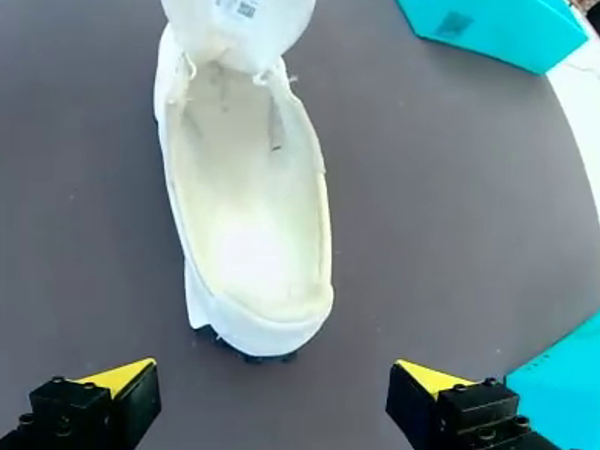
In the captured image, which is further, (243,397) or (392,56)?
(392,56)

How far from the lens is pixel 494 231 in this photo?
0.980ft

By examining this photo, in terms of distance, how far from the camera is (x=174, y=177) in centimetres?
14.3

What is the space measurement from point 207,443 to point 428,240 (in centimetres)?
25.1

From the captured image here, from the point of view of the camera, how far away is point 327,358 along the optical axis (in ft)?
0.762

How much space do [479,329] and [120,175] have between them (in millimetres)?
351

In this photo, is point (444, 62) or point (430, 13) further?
point (444, 62)

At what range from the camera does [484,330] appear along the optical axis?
0.270 meters

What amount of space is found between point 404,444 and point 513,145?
363 mm

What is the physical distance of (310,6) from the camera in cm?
11.9

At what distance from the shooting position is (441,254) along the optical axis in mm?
275

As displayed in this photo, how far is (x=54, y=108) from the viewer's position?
0.741 ft

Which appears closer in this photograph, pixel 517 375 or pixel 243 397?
pixel 243 397

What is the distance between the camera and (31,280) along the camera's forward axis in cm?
19.1

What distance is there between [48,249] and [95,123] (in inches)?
4.55

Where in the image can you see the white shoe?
[249,180]

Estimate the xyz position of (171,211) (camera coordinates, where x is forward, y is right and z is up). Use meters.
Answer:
(0.231, -0.097, 0.011)

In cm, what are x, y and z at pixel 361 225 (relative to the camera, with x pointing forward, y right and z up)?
(26.3, 5.1, 0.0)
